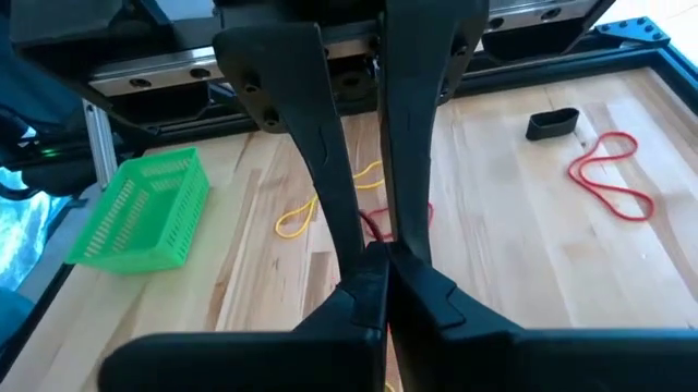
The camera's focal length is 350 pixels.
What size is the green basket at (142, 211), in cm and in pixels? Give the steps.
Real span ≈ 16.6 cm
Edges: (118, 272), (190, 147)
Span in the image = √((190 - 118)² + (272 - 147)²) = 144 px
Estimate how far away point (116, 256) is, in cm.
36.0
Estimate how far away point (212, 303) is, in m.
0.358
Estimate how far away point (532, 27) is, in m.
0.137
